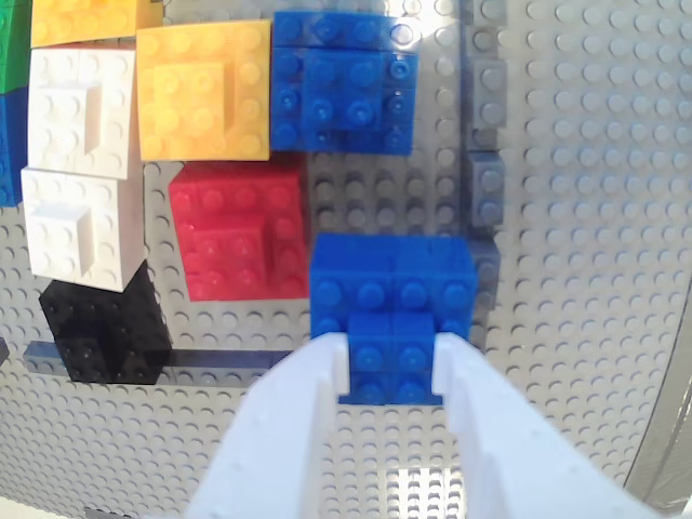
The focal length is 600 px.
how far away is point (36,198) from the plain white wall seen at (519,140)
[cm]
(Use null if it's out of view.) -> null
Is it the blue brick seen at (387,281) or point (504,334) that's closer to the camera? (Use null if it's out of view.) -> the blue brick seen at (387,281)
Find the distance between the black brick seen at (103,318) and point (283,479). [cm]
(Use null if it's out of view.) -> roughly 10.1 centimeters
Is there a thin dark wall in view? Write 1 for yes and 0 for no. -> 1
